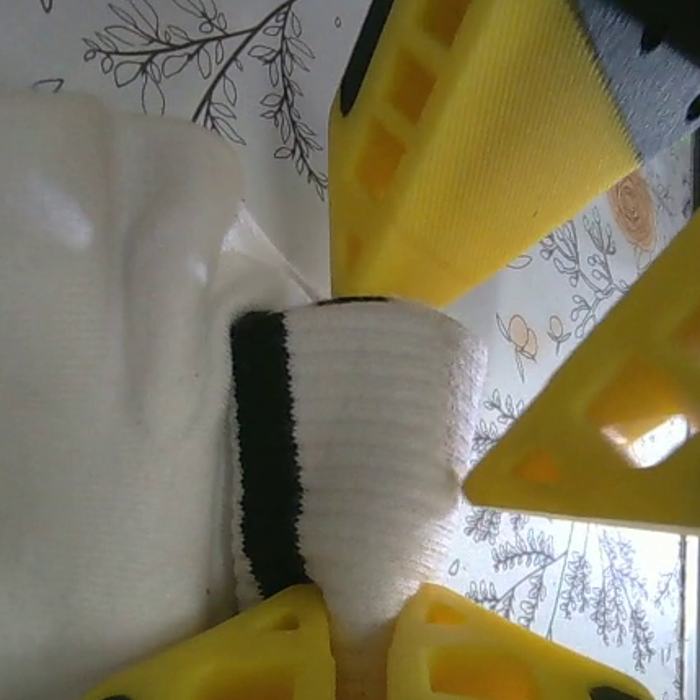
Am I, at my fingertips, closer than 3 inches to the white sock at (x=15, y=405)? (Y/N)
Y
